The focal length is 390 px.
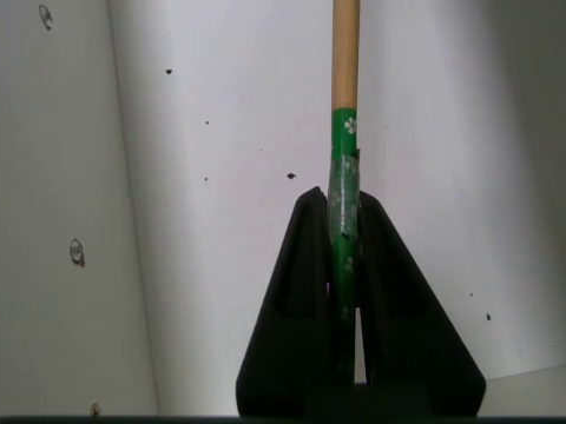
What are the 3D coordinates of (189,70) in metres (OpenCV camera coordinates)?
(-0.055, -0.083, 0.227)

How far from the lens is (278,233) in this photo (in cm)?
20.9

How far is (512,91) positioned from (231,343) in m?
0.213

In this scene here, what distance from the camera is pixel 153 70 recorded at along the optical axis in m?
0.231

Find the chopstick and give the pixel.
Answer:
(346, 81)

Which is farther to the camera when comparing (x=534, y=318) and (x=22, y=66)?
(x=534, y=318)

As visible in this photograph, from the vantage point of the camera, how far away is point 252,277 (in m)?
0.208

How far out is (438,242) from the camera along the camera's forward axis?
202 millimetres

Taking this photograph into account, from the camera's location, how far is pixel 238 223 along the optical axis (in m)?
0.213

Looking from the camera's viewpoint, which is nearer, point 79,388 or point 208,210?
point 79,388

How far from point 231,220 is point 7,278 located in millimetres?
110

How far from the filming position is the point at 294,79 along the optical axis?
21.9cm

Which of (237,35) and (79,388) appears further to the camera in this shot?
(237,35)

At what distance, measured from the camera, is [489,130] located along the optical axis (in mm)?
209

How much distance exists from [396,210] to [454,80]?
3.32 inches

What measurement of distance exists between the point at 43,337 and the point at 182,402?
10.0 cm

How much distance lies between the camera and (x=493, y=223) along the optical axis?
0.201 metres

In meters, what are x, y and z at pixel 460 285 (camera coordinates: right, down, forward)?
(0.095, 0.040, 0.198)
